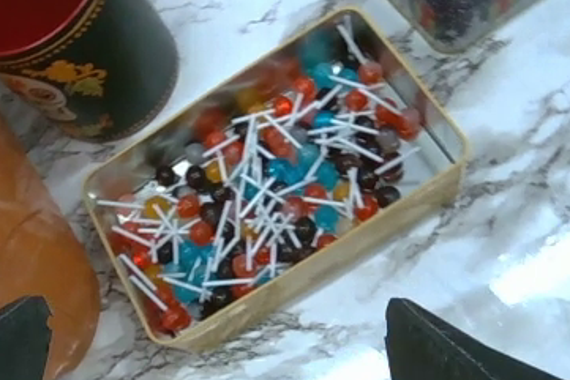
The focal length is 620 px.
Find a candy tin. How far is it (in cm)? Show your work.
Position in the image: (321, 149)
Endpoints: (121, 278), (424, 86)
Size in pixels = √((424 − 121)² + (278 − 86)²) = 359 px
Real size ≈ 19.8 cm
Depth = focal length × real size ÷ size in pixels = 620 × 19.8 ÷ 359 = 34.2 cm
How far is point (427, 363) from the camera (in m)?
0.115
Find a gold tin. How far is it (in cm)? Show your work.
Position in the image: (438, 156)
Endpoints: (121, 280), (424, 85)
Size in pixels = √((424 − 121)² + (280 − 85)²) = 360 px
Real size ≈ 19.8 cm
Depth = focal length × real size ÷ size in pixels = 620 × 19.8 ÷ 360 = 34.1 cm
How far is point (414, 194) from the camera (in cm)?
31.2
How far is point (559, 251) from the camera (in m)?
0.326
